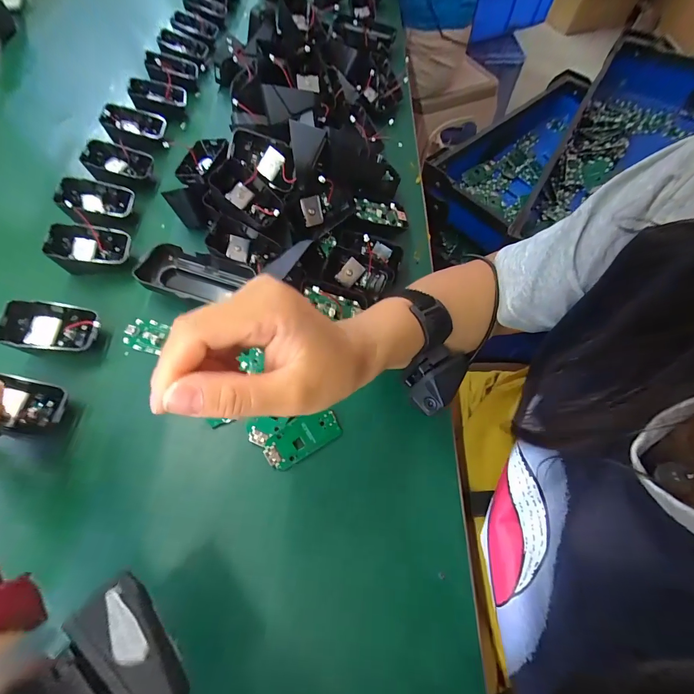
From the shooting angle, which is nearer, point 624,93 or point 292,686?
point 292,686

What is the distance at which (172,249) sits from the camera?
0.346 m

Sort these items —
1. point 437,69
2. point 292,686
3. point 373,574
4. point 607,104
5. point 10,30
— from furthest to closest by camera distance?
point 437,69, point 607,104, point 10,30, point 373,574, point 292,686

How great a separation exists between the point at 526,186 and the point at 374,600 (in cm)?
79.0

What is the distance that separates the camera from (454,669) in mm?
262

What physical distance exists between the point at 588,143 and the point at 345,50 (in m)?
0.458

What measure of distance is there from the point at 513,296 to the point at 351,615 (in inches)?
11.95

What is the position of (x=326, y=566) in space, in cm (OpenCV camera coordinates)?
(-1.8, 19.8, 31.4)

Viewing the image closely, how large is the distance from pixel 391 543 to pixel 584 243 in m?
0.301

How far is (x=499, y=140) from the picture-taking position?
0.738 m

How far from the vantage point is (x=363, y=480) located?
351mm

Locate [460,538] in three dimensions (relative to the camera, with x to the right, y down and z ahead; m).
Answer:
(0.106, 0.179, 0.324)

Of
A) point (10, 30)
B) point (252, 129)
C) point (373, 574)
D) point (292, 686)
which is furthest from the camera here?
point (10, 30)

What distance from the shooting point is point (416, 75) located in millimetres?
940

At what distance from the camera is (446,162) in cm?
63.3

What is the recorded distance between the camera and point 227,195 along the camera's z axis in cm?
34.0

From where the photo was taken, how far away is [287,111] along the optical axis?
1.289ft

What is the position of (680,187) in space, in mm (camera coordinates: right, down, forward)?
(179, -86, 186)

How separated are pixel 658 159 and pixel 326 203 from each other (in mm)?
259

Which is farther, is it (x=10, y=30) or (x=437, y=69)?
(x=437, y=69)

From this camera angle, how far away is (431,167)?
61.3 cm

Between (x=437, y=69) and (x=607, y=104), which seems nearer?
(x=607, y=104)

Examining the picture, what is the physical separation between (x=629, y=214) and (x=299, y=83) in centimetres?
41.0
